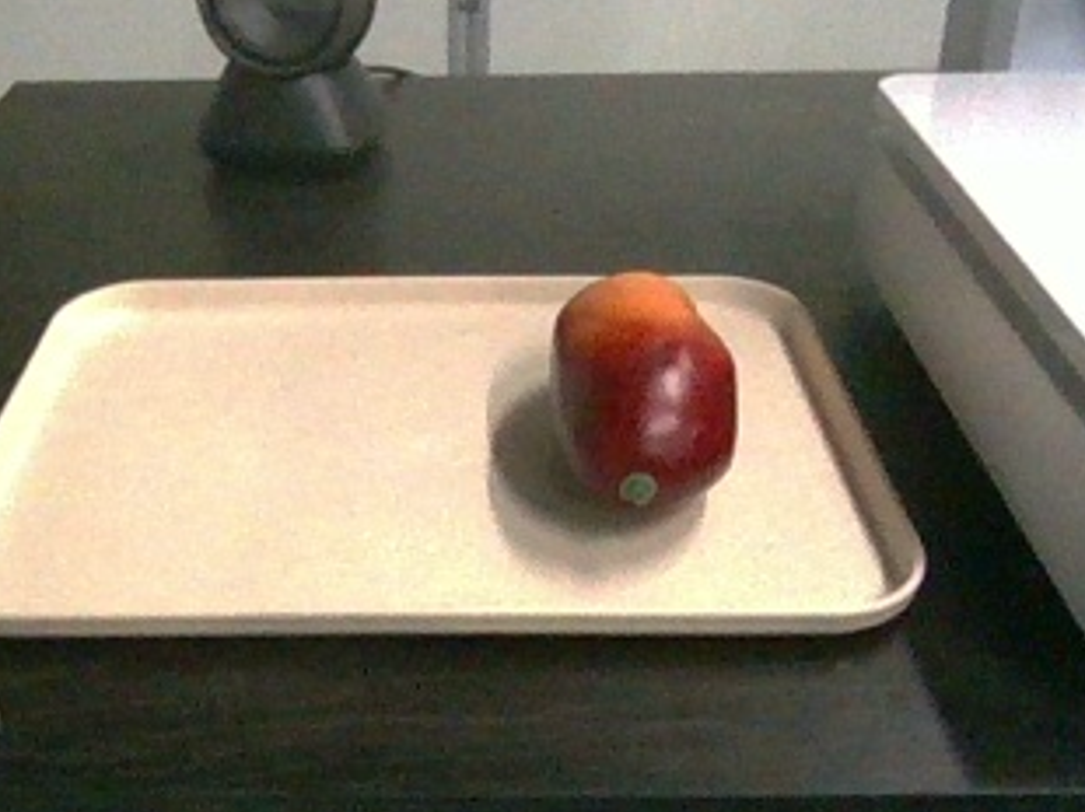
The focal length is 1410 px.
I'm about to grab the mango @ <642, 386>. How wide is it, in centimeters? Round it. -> Just about 6 cm.
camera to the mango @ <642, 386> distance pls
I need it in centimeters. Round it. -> The mango @ <642, 386> sits about 43 cm away.
